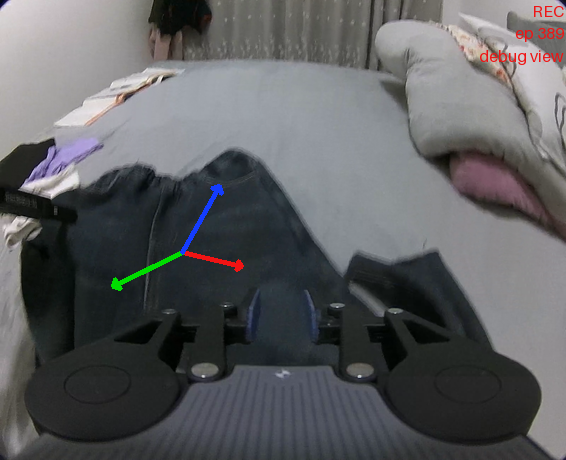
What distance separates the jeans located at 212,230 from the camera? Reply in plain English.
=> Along the camera's viewing axis, the jeans located at 212,230 are 31.2cm out.
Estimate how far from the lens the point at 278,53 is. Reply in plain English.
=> The point at 278,53 appears at a camera distance of 195.6cm.
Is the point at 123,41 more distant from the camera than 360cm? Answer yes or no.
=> No.
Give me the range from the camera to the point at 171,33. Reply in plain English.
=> Relative to the camera, the point at 171,33 sits at a depth of 172.3cm.
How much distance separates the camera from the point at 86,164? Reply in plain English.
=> The range from the camera to the point at 86,164 is 48.4cm.
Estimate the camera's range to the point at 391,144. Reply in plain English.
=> As far as I can tell, the point at 391,144 is 52.6cm from the camera.
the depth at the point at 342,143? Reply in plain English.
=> The point at 342,143 has a depth from the camera of 51.6cm.
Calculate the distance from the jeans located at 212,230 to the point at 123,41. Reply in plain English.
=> A string stretched from the jeans located at 212,230 to the point at 123,41 would measure 245.2cm.
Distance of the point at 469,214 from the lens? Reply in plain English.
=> The picture puts the point at 469,214 at a depth of 37.3cm.
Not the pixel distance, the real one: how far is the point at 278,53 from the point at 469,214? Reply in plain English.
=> Between the point at 278,53 and the point at 469,214, the distance is 225.5cm.
